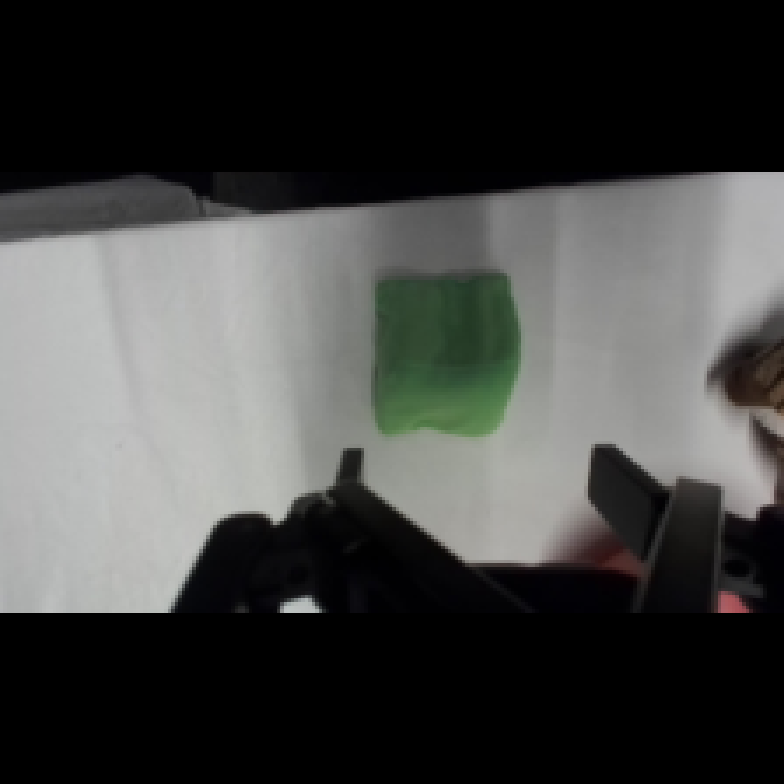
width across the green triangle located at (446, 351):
77 millimetres.
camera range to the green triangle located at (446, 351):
226 millimetres.
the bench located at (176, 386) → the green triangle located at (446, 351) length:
174 millimetres.
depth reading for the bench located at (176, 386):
272 millimetres.
